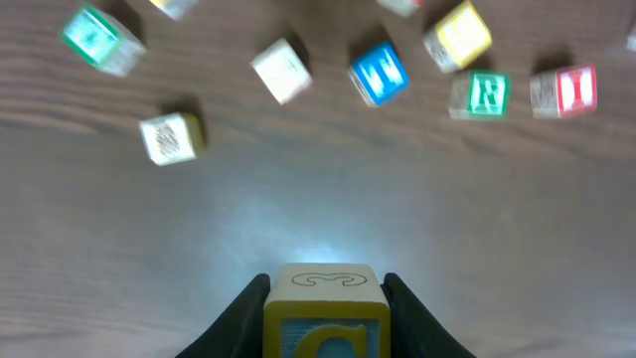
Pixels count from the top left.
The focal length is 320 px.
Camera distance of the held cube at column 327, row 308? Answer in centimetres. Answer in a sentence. The estimated depth of the held cube at column 327, row 308 from the camera is 7.2cm.
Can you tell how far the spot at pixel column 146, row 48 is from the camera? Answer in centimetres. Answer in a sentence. In this image, the depth of the spot at pixel column 146, row 48 is roughly 24.8cm.
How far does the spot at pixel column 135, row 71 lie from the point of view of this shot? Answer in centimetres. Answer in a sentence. The camera sees the spot at pixel column 135, row 71 at a depth of 25.1cm.
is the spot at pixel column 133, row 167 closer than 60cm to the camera Yes.
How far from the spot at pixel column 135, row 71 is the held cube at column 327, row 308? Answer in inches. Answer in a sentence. The segment joining the held cube at column 327, row 308 and the spot at pixel column 135, row 71 has a length of 10.1in.
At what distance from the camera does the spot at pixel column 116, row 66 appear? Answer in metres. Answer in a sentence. The distance from the camera to the spot at pixel column 116, row 66 is 0.235m.
